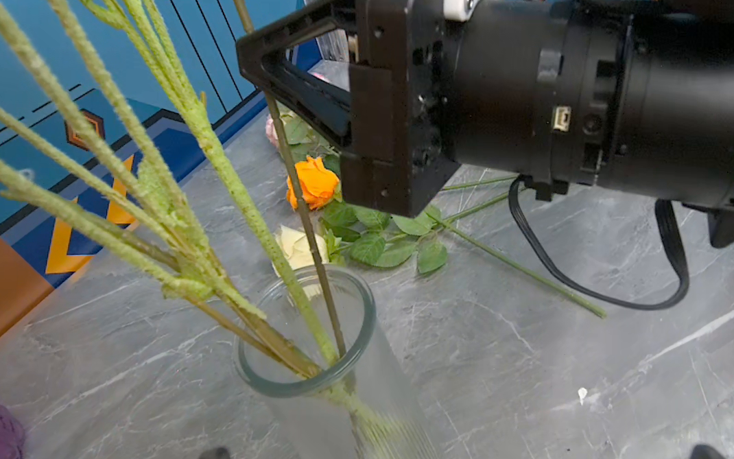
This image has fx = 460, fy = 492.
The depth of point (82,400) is 20 inches.
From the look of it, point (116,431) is 18 inches from the camera.
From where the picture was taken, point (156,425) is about 18 inches away.
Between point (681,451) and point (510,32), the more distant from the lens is point (681,451).
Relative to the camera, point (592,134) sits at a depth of 5 inches.
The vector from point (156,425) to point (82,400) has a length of 4 inches.
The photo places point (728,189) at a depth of 5 inches.
